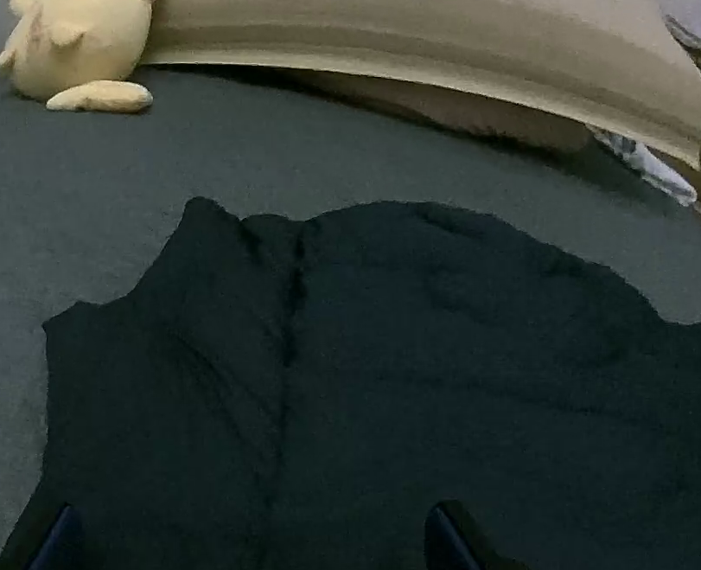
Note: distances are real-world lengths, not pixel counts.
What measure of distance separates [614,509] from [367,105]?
68.5 cm

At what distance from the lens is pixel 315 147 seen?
55.0 cm

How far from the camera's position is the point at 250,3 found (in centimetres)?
67.9

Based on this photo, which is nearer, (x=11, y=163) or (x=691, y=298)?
(x=11, y=163)

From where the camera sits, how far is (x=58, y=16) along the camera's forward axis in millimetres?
471

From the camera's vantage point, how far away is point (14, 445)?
0.18 m

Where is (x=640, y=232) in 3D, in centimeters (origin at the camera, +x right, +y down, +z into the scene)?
(44.4, -9.4, 72.2)

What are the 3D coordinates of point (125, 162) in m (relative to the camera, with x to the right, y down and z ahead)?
(-0.182, -0.108, 0.410)

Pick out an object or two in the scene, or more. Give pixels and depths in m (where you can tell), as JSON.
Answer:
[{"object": "dark navy garment", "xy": [380, 432]}, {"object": "yellow plush toy", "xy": [86, 17], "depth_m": 0.499}]

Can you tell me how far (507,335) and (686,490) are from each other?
12.4 centimetres

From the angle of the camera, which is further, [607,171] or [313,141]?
[607,171]

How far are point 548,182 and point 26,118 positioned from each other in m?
0.67

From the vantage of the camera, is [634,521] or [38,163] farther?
[38,163]

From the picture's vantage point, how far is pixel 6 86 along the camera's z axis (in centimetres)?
53.6

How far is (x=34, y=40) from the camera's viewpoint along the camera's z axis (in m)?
0.46

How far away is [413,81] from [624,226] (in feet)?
1.19

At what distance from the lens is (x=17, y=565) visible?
0.07m

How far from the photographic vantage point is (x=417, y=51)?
28.02 inches
